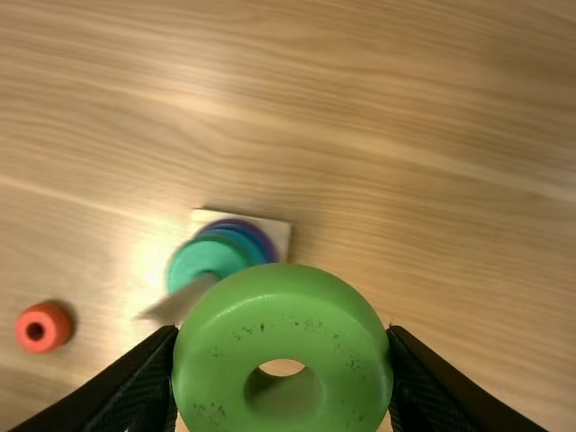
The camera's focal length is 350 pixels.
Q: Can you estimate how far the surface at <48, 94> is from the surface at <534, 358>? Measure in cm. A rough figure will do. Answer in JSON.
A: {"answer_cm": 50}
Q: Is the separation between the surface at <35, 227> and the camera under 49 centimetres? Answer in JSON.
A: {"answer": true}
Q: Determine the distance from the surface at <35, 227> to the surface at <123, 174>. Measure in cm. A rough figure will do. Answer in JSON.
A: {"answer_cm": 10}
Q: Camera distance of the surface at <48, 94>? Measure in cm. A rough figure will do. Answer in JSON.
A: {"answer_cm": 32}
Q: Which of the surface at <137, 373> and the surface at <123, 174> is at the front, depth-wise? Answer in JSON.
A: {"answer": "surface at <137, 373>"}
